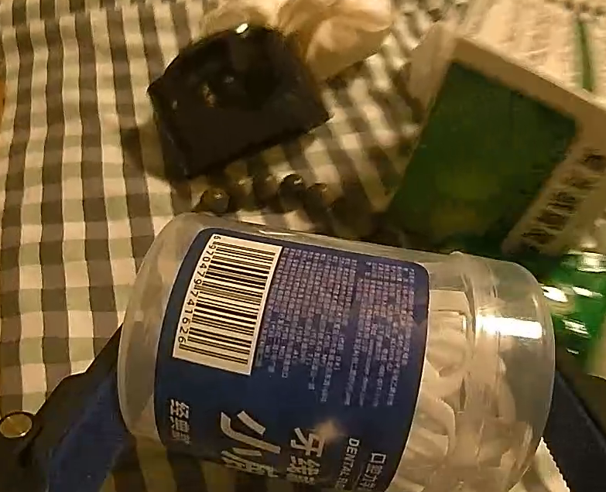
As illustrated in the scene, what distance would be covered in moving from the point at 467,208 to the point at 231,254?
104mm

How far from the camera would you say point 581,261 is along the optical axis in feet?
0.518

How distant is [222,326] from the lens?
0.283 ft

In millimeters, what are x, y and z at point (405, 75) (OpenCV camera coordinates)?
(57, -95, 251)

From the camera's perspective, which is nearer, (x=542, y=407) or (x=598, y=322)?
(x=542, y=407)

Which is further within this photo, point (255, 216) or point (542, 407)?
point (255, 216)

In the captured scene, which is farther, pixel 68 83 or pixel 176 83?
pixel 68 83

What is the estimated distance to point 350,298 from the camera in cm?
9.0

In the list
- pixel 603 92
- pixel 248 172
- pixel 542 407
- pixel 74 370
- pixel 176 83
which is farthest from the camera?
pixel 248 172

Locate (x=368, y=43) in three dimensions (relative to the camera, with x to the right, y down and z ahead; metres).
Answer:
(0.033, -0.103, 0.226)

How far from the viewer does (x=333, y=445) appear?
0.084 m

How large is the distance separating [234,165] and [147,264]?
0.385 feet

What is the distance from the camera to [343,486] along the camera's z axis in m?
0.090

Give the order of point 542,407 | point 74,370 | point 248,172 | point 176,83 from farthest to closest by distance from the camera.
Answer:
1. point 248,172
2. point 176,83
3. point 74,370
4. point 542,407

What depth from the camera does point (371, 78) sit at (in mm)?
248

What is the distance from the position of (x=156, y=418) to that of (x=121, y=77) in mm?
187

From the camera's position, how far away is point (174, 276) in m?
0.092

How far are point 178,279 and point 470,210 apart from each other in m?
0.116

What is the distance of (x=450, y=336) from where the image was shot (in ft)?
0.281

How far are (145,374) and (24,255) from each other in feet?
0.368

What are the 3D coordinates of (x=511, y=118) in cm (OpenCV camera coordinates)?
(6.4, -3.8, 13.4)

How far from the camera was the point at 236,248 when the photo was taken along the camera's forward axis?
97mm

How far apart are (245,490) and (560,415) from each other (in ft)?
0.317
